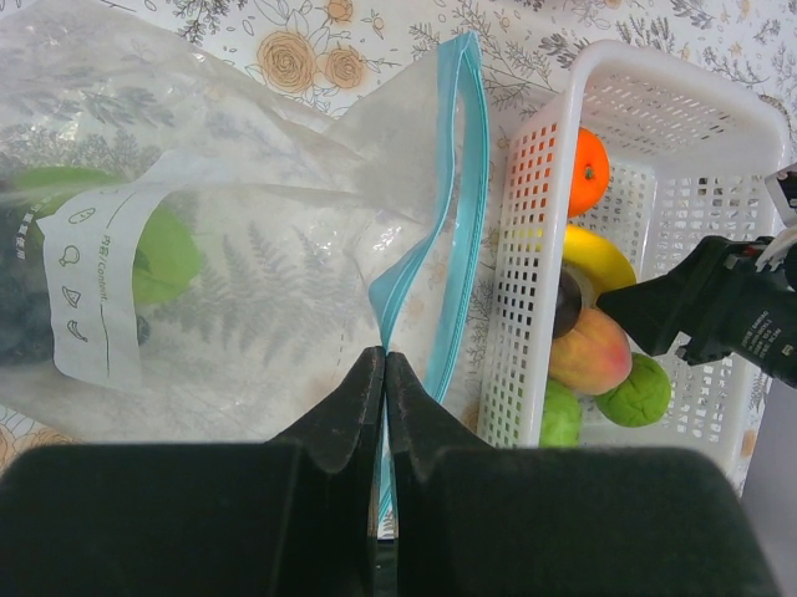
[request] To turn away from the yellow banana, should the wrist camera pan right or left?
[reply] Left.
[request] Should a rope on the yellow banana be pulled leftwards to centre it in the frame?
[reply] Yes.
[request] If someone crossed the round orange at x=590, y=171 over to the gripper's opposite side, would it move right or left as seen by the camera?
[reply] Left.
